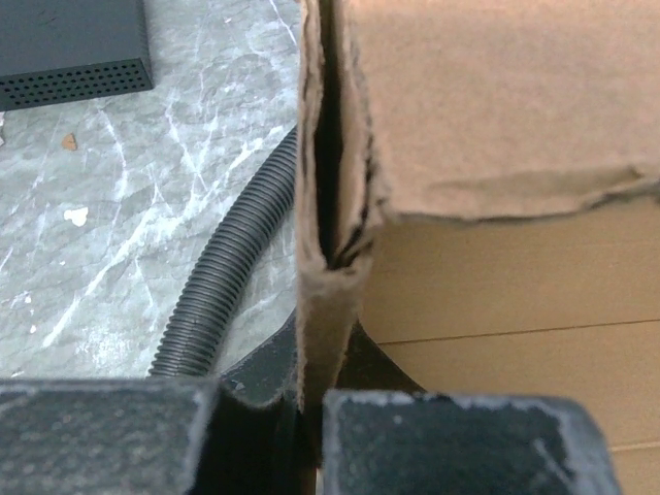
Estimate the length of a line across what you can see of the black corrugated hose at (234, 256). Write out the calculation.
True size: about 2.4 cm
Endpoints: (207, 244), (254, 266)
Size in pixels = sqrt((254 - 207)^2 + (266 - 244)^2) = 52 px
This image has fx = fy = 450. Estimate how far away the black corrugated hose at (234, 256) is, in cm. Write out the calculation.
Depth = focal length * true size / size in pixels = 450 * 2.4 / 52 = 20.8 cm
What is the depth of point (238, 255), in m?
0.21
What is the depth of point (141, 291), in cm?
22.1
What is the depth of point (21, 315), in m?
0.21
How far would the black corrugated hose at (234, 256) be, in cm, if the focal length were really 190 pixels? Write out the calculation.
Depth = focal length * true size / size in pixels = 190 * 2.4 / 52 = 8.8 cm
